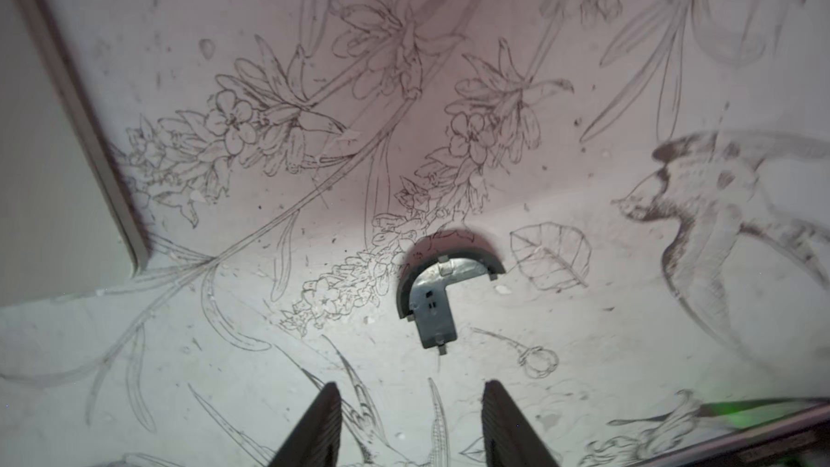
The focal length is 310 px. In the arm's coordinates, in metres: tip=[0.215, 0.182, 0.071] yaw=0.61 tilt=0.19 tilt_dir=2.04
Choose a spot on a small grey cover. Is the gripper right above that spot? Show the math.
Small grey cover: at (444, 287)
Spot straight below the gripper: (411, 296)
Error right in the image ~ 0.017 m
Error up in the image ~ 0.004 m
Image right, in the arm's axes = (cos(yaw), sin(yaw)) = (cos(0.61), sin(0.61)) = (0.820, 0.573)
Image up, in the arm's axes = (-sin(yaw), cos(yaw)) = (-0.573, 0.820)
Move = error right * image right + error up * image up = 0.017 * (0.820, 0.573) + 0.004 * (-0.573, 0.820) = (0.012, 0.013) m
New position = tip + move = (0.215, 0.182) + (0.012, 0.013) = (0.227, 0.195) m
Length of the move = sqrt(0.012**2 + 0.013**2) = 0.018 m
Lined up (within 0.02 m)? 0.018 < 0.02, so yes
